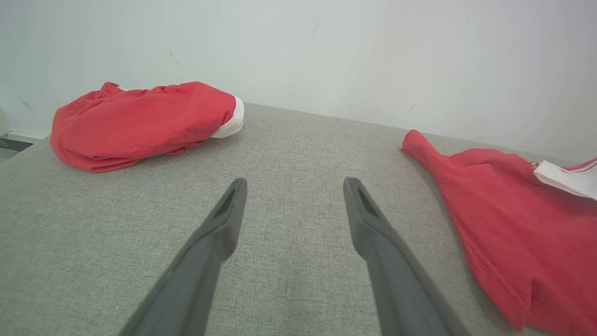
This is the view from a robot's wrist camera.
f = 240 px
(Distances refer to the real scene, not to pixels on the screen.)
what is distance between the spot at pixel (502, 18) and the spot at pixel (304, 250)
25.2 inches
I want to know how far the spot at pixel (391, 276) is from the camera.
2.6 inches
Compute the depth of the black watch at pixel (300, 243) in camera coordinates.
Black watch not found
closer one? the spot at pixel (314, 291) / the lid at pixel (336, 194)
No lid in this image
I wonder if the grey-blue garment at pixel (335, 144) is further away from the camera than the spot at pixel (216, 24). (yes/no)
Not in frame
